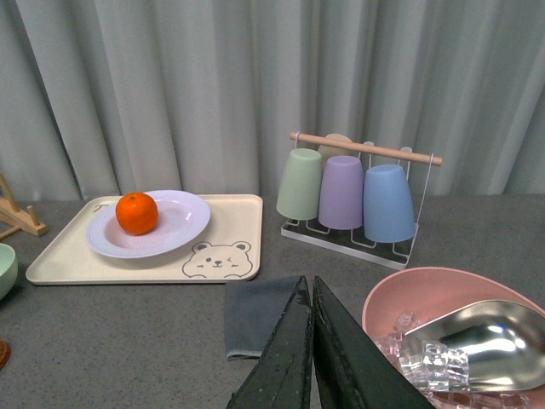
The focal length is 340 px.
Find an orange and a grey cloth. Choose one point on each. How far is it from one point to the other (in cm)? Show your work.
Orange: pixel (137, 214), depth: about 61.8 cm
Grey cloth: pixel (251, 316), depth: about 46.6 cm
Difference in the image plane: about 25.8 cm
Depth difference = 61.8 - 46.6 = 15.2 cm
Straight-line distance = sqrt(difference in the image plane^2 + depth difference^2) = sqrt(25.8^2 + 15.2^2) = 29.9 cm
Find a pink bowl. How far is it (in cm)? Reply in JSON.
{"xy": [426, 298], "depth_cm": 41.6}
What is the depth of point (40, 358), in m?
0.42
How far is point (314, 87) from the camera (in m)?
0.70
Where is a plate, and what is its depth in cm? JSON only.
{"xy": [183, 217], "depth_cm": 70.4}
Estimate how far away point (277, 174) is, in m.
0.77
